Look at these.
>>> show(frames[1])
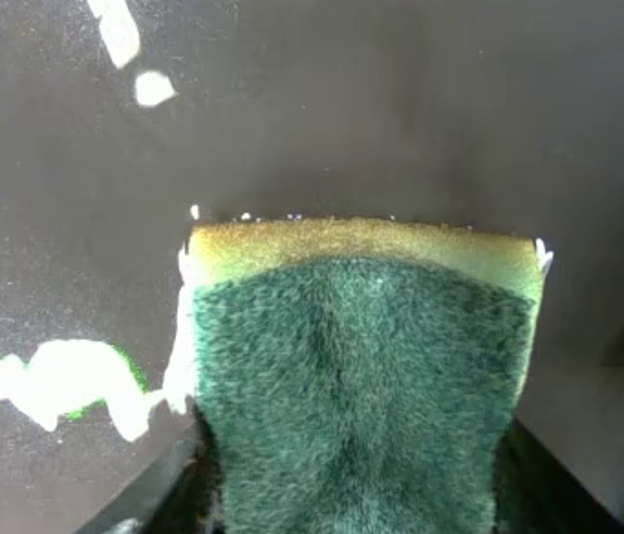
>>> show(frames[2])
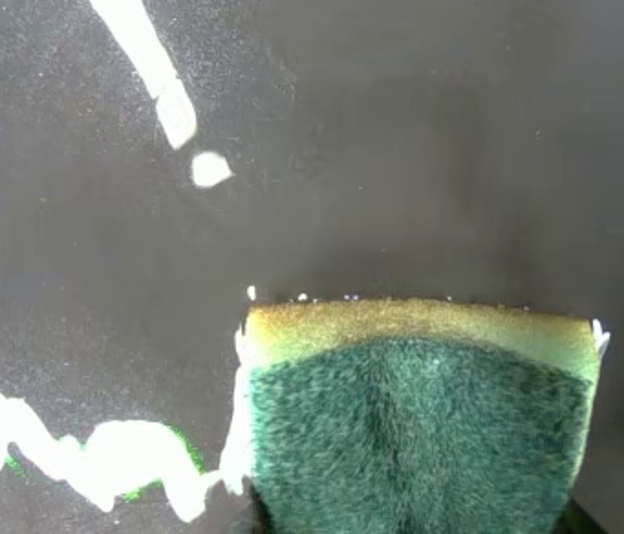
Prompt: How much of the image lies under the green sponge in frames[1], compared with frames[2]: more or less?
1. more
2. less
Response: 1.

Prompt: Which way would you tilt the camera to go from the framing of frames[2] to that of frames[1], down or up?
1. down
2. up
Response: 1.

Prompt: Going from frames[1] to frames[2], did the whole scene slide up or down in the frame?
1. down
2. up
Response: 1.

